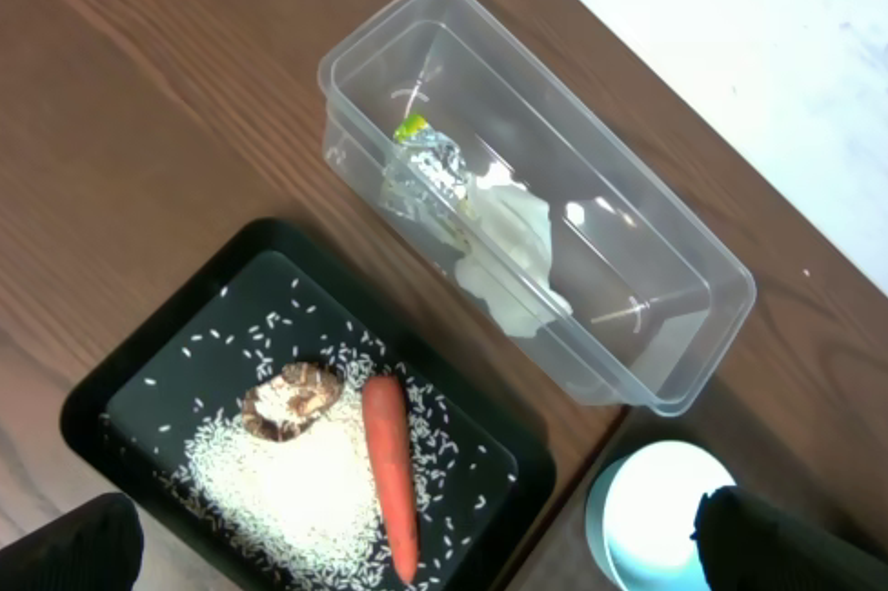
Along the gripper's forward direction, how far do the fingertips have left to the black tray seen at (119, 408)? Give it in inches.
About 9.2 inches
Operator check: the black tray seen at (119, 408) left or right of TCP?
Left
Is 30 inches more than the distance from the fingertips to the orange carrot seen at (386, 422)? Answer yes or no.
Yes
